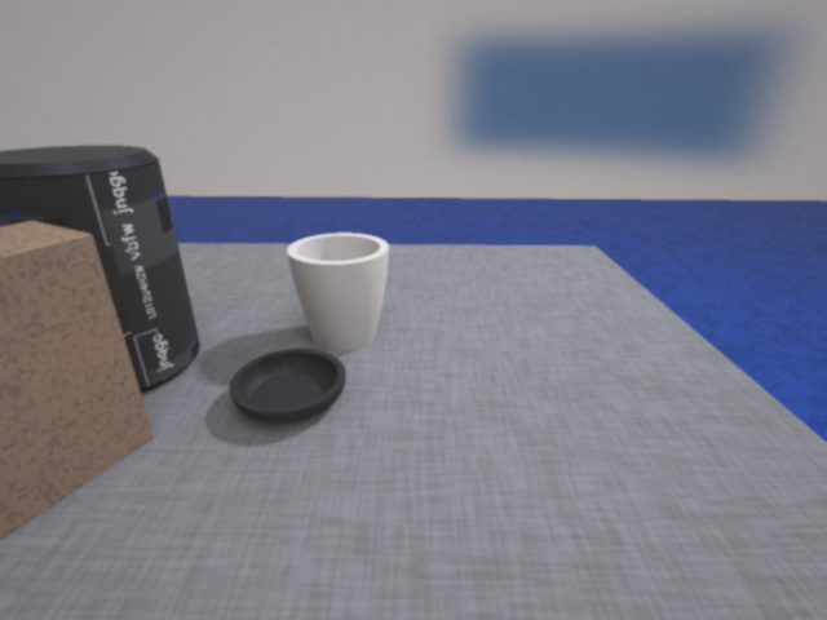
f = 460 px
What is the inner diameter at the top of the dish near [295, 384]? 0.046 m.
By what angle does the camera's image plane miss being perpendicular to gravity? 64 degrees.
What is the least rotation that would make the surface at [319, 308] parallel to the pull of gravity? 10 degrees.
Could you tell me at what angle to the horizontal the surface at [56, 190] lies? 90 degrees.
